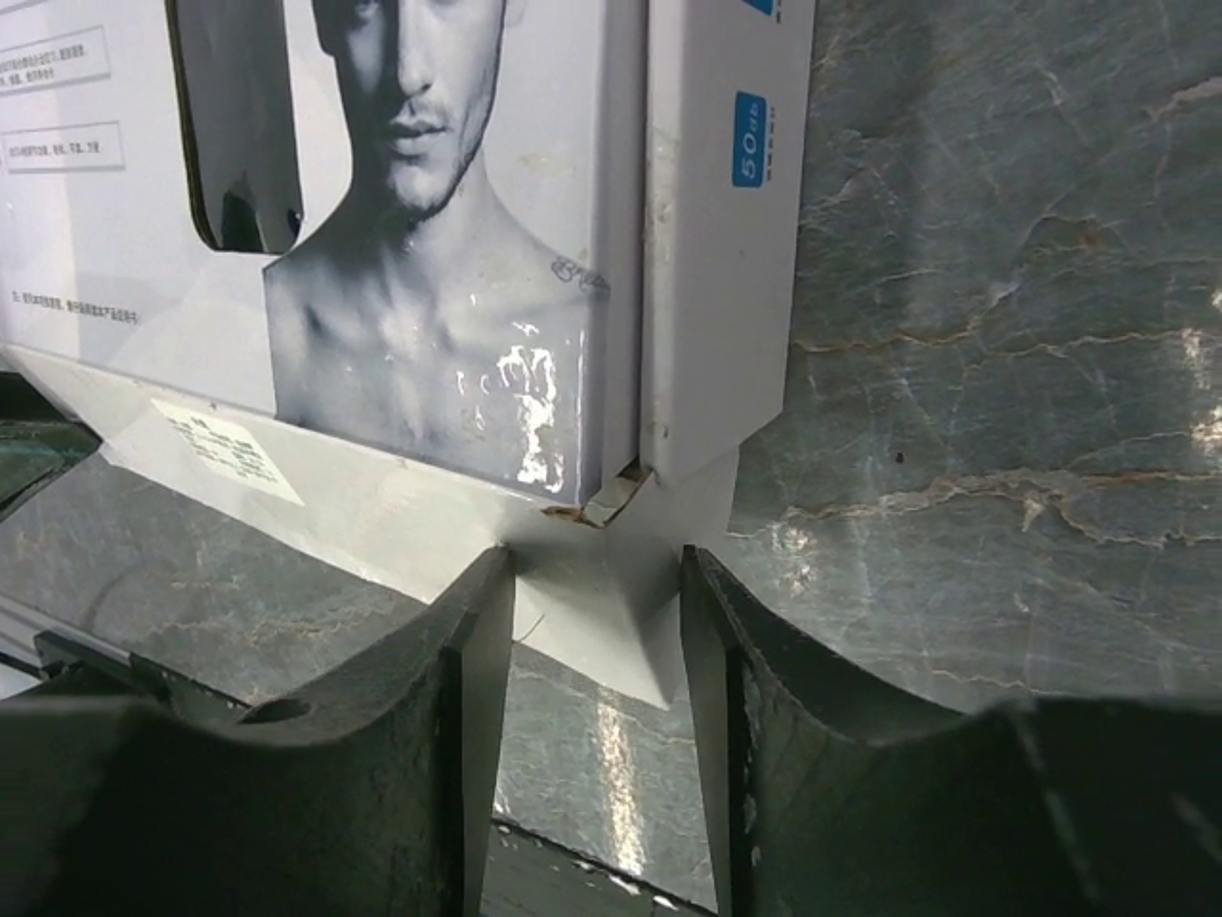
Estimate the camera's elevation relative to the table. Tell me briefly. It's 168 millimeters up.
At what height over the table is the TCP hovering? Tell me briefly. The tips are 58 millimeters up.
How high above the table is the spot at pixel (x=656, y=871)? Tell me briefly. Its height is 0 millimeters.
